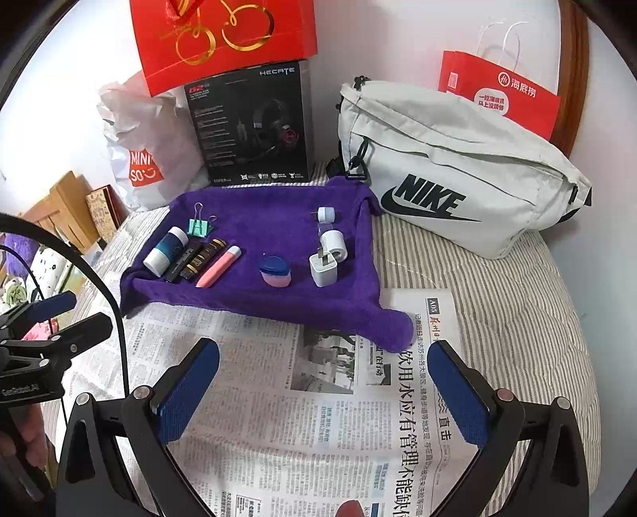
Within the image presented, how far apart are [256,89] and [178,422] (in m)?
0.421

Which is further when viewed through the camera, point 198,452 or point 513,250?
point 513,250

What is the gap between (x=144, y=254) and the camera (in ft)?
0.972

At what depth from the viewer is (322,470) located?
6.14 inches

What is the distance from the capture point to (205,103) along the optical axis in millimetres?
313

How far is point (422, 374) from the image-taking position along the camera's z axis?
214 mm

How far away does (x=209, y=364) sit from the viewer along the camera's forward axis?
94 millimetres

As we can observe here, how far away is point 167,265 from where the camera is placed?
30.3cm

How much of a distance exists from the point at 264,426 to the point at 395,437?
119 mm

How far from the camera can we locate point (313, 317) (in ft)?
0.796

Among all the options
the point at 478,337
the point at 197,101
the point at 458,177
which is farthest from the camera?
the point at 197,101

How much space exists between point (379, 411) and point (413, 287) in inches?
6.00

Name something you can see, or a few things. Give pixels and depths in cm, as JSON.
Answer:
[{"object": "grey Nike bag", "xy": [454, 179], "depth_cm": 26.0}, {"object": "white charger plug", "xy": [325, 268], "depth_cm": 26.6}, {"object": "pink-and-blue jar", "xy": [275, 271], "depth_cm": 26.0}]

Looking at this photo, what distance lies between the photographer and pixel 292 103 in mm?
321

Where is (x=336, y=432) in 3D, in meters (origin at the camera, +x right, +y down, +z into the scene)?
(0.011, 0.143, 0.183)

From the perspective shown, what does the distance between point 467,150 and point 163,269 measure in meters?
0.447

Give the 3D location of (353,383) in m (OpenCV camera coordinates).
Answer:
(0.028, 0.107, 0.216)

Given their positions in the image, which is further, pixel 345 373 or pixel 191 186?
pixel 191 186
